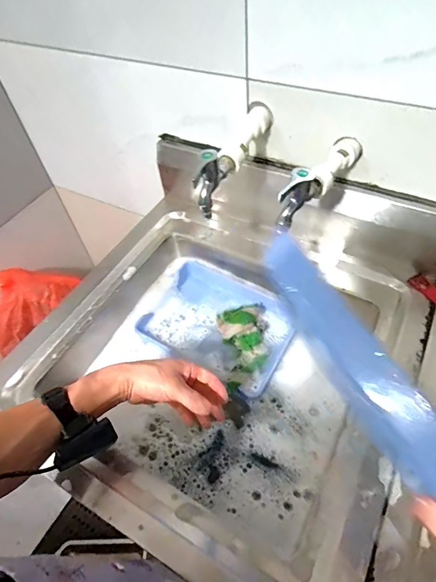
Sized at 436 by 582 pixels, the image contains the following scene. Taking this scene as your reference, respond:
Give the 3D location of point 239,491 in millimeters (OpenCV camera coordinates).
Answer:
(34, 314, 573)

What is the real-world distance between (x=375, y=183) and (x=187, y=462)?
564 millimetres

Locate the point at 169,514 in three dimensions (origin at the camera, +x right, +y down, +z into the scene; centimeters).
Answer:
(-6.1, 28.2, 46.3)

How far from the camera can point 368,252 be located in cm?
73.1

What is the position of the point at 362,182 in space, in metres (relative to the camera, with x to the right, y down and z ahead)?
(0.250, -0.187, 0.624)

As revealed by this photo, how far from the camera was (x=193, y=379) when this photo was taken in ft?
1.76

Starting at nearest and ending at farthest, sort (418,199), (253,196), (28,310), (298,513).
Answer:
(298,513)
(418,199)
(253,196)
(28,310)

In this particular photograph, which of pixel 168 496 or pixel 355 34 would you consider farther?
pixel 355 34

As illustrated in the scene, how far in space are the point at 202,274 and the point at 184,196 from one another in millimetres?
182

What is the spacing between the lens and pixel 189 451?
2.027 ft

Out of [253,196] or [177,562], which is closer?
[177,562]

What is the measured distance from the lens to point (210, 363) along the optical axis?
698 millimetres

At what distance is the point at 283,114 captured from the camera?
62.2 cm

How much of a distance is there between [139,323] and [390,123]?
57.0 cm

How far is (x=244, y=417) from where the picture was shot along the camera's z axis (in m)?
0.65

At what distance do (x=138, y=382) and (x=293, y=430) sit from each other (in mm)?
293

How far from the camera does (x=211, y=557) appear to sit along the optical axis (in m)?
0.44

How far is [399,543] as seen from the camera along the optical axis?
42.4 cm

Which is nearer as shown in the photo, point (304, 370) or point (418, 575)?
point (418, 575)

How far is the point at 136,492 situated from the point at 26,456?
5.91 inches

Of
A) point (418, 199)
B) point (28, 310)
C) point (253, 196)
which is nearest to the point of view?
point (418, 199)

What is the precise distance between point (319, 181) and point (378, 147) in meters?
0.14

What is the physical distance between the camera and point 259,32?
566 mm
